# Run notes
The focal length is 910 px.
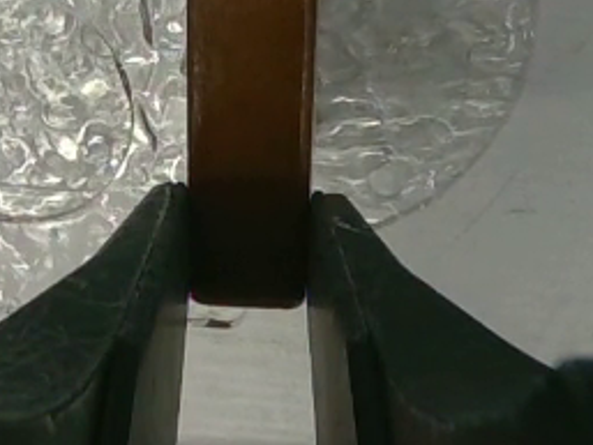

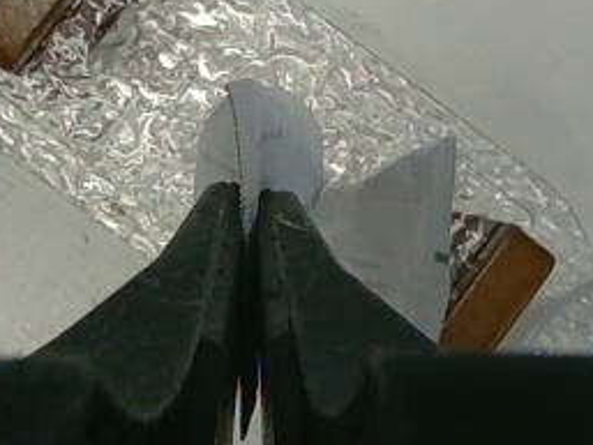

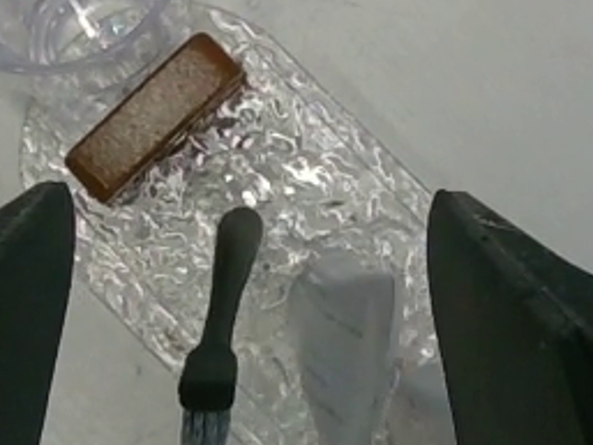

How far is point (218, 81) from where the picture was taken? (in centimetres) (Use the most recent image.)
About 27.3 centimetres.
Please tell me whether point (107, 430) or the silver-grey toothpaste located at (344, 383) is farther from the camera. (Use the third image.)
Point (107, 430).
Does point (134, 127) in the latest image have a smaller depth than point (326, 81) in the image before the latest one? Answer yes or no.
Yes.
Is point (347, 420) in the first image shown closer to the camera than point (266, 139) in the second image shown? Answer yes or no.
Yes.
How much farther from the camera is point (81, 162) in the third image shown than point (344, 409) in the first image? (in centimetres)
17.3 centimetres.
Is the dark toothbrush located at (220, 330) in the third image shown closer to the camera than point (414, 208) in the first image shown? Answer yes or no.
Yes.
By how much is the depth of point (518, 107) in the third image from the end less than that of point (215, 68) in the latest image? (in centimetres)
5.7 centimetres.
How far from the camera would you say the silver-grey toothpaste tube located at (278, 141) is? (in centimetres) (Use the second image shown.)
About 13.4 centimetres.
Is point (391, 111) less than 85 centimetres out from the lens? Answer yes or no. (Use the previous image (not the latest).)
Yes.
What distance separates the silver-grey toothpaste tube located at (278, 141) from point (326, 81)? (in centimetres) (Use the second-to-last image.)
About 22.9 centimetres.
